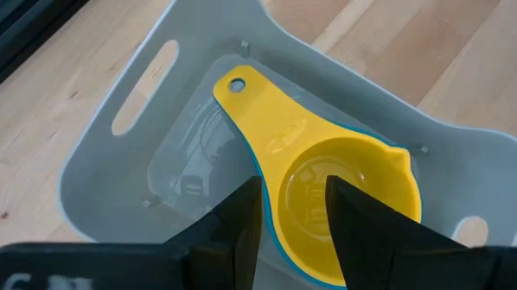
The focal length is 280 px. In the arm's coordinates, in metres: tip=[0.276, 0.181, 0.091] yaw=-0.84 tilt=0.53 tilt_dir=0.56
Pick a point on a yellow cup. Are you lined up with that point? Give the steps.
Yellow cup: pixel (305, 148)
Where the gripper would land: (279, 186)
Gap right in the image ~ 0.014 m
Gap up in the image ~ 0.020 m
Image right, in the arm's axes = (cos(yaw), sin(yaw)) = (cos(-0.84), sin(-0.84)) = (0.667, -0.745)
Image up, in the arm's axes = (-sin(yaw), cos(yaw)) = (0.745, 0.667)
Move = gap right * image right + gap up * image up = 0.014 * (0.667, -0.745) + 0.020 * (0.745, 0.667) = (0.024, 0.003) m
Target = tip + move = (0.276, 0.181) + (0.024, 0.003) = (0.300, 0.184) m
Distance to move = sqrt(0.024**2 + 0.003**2) = 0.024 m
Lined up (within 0.02 m)? 0.024 >= 0.02, so no
